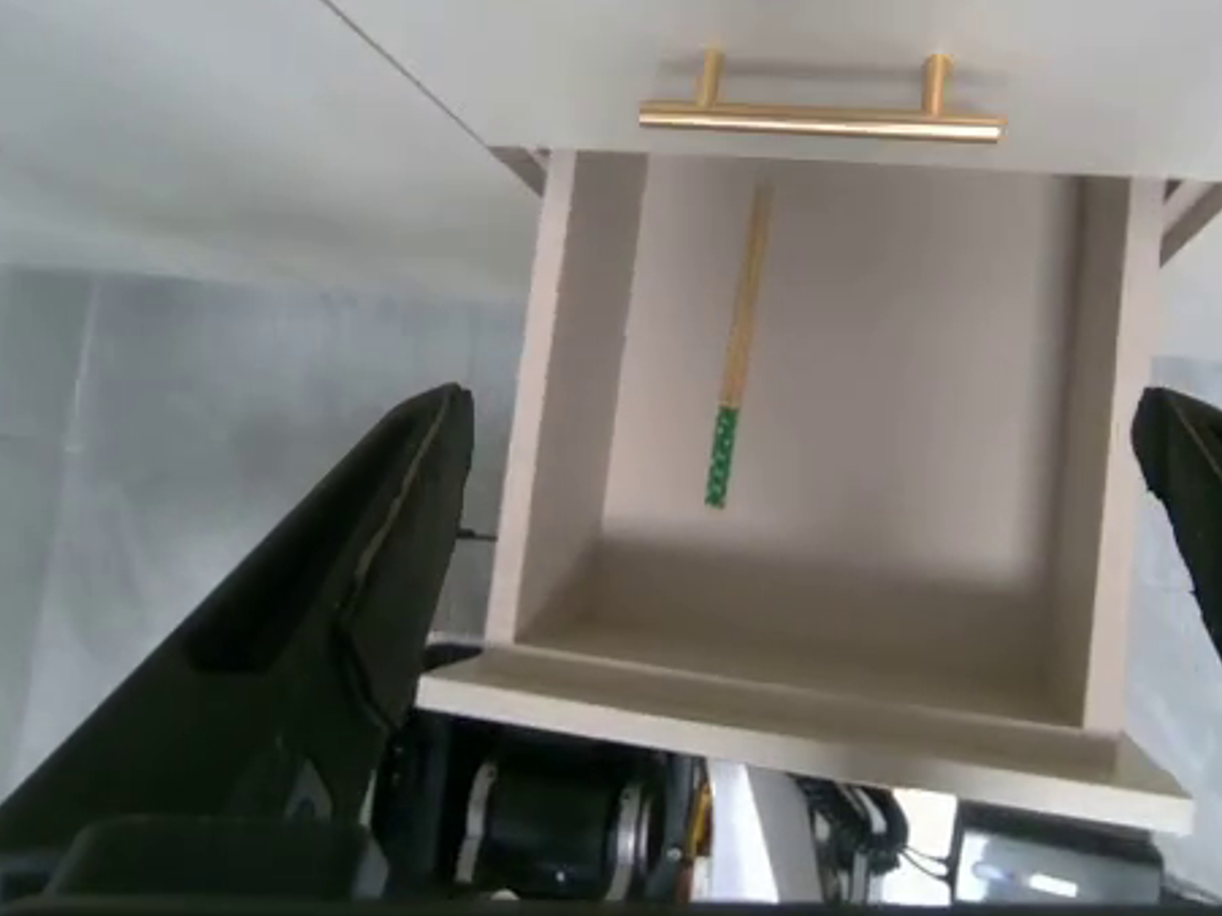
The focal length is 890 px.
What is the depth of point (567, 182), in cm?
54.2
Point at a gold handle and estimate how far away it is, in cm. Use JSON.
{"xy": [792, 120], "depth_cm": 34.1}
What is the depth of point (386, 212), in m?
0.58
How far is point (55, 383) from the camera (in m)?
1.13
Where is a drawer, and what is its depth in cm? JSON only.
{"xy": [852, 627], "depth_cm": 61.9}
